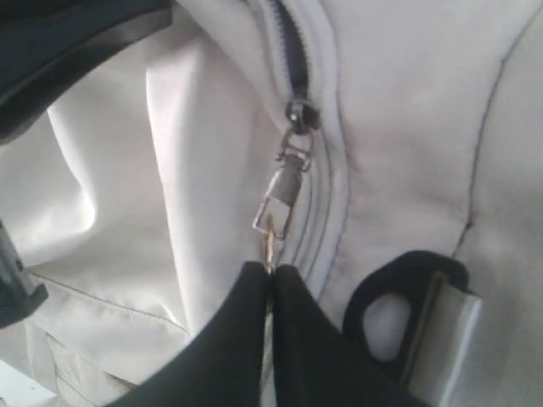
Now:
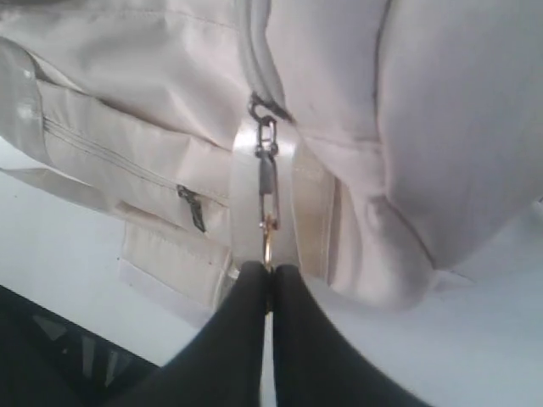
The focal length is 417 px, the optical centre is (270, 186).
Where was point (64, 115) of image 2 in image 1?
[81, 381]
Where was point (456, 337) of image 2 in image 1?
out of view
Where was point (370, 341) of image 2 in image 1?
out of view
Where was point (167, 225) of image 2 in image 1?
out of view
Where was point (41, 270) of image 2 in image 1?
out of view
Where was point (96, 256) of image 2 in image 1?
out of view
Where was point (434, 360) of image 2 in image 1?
out of view
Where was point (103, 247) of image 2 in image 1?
out of view
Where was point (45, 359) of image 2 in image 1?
out of view
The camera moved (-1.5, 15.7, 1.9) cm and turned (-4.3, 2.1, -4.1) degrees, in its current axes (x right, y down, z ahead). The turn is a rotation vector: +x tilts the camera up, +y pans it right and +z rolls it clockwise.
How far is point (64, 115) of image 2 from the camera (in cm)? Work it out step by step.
In image 1: (81, 381)
Lens distortion: small
Corrected for the turn = (81, 381) rotated by (4.3, -2.1, 4.1) degrees = (56, 333)
Shift in y = 333 - 115 = 218 px
Pixels from centre = 333 - 186 = 147 px
Depth = (focal length * move down - pixels from centre * move ahead) / shift = (417 * 15.7 - 147 * 1.9) / 218 = (6546.9 - 279.3) / 218 = 6267.6 / 218 = 28.8 cm
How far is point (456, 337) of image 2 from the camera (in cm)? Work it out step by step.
In image 1: out of view, so can't triangulate
Depth ≈ 26.5 cm
